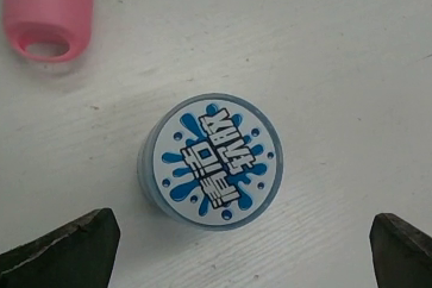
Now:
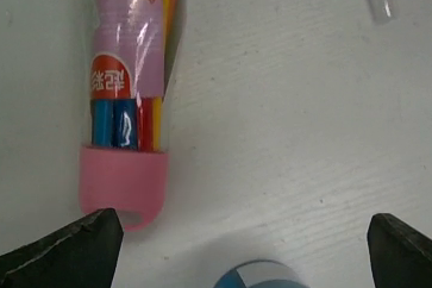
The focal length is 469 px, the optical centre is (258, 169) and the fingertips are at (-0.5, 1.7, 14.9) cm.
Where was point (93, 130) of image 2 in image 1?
out of view
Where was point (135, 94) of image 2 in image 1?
out of view
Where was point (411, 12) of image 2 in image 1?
out of view
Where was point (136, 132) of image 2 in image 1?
out of view
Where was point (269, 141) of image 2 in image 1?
[194, 0]
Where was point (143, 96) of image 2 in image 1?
out of view
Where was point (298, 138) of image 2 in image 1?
out of view
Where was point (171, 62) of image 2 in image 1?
out of view
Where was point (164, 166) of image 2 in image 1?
out of view
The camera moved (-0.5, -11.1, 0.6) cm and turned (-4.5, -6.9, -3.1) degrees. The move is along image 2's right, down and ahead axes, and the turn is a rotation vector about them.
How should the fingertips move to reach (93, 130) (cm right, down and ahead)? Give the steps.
Same point in image 1: out of view, so can't triangulate
Estimated depth ≈ 22.4 cm
Right of the camera = (x − centre x) × depth / focal length = (93 − 258) × 22.4 / 469 = -7.9 cm
Down from the camera = (y − centre y) × depth / focal length = (130 − 169) × 22.4 / 469 = -1.9 cm
Offset = (right, down, depth) − fingertips = (-7.9, -1.9, 22.4) − (-0.5, 1.7, 14.9) = (-7.4, -3.6, 7.5) cm
Would closing now pinch that exact spot? no
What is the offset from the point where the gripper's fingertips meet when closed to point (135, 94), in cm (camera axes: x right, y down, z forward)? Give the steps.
Same point in image 1: out of view, so can't triangulate
Estimated depth ≈ 21.7 cm
Right of the camera = (x − centre x) × depth / focal length = (135 − 258) × 21.7 / 469 = -5.7 cm
Down from the camera = (y − centre y) × depth / focal length = (94 − 169) × 21.7 / 469 = -3.5 cm
Offset = (right, down, depth) − fingertips = (-5.7, -3.5, 21.7) − (-0.5, 1.7, 14.9) = (-5.2, -5.2, 6.8) cm
Would closing now pinch that exact spot? no
